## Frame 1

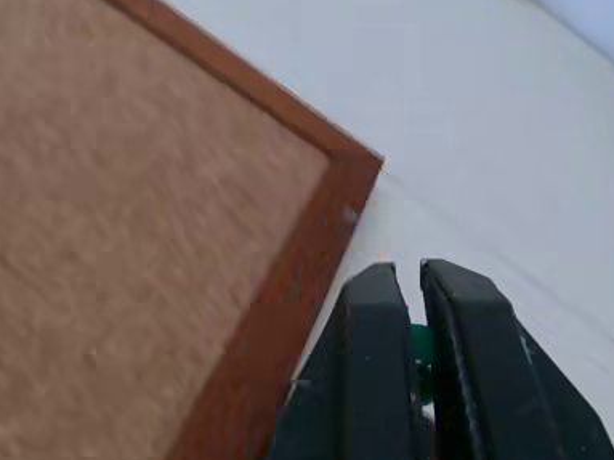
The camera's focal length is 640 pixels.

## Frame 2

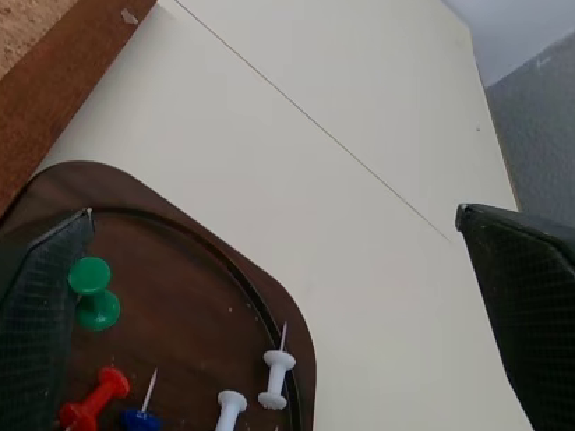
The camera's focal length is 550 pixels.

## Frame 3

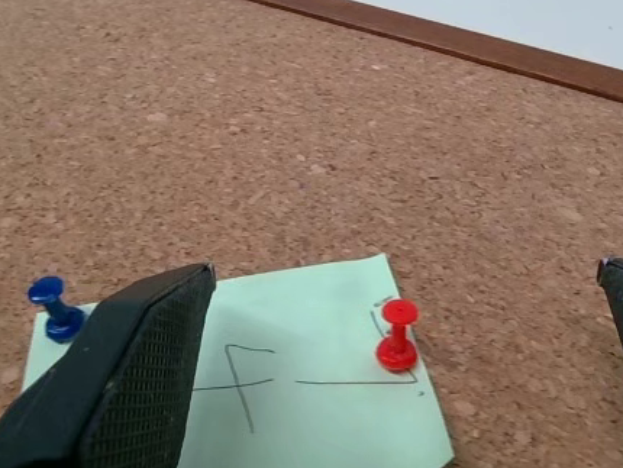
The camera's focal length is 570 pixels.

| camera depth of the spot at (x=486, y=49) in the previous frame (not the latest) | 65.2 cm |
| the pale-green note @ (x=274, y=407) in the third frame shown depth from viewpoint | 10.7 cm |
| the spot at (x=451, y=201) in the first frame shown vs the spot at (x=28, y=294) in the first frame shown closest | The spot at (x=28, y=294) in the first frame shown |
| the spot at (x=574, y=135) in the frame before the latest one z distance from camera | 58.1 cm |
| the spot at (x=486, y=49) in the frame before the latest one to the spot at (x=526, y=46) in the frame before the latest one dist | 4.3 cm |
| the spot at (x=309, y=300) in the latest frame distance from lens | 12.4 cm |
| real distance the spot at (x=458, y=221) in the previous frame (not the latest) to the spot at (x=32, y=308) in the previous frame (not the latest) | 7.5 cm |
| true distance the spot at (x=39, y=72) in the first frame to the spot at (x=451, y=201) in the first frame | 17.4 cm |
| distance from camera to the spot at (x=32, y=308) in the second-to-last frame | 7.2 cm |
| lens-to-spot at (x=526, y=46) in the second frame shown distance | 64.8 cm |
